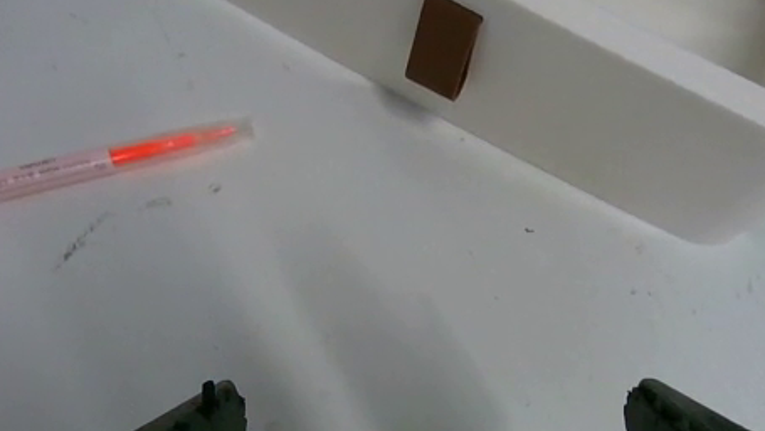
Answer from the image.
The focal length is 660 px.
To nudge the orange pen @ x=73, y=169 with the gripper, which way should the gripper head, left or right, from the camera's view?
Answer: left
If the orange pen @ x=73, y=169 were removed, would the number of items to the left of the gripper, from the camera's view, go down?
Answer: yes
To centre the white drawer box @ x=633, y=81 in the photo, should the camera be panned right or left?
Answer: right
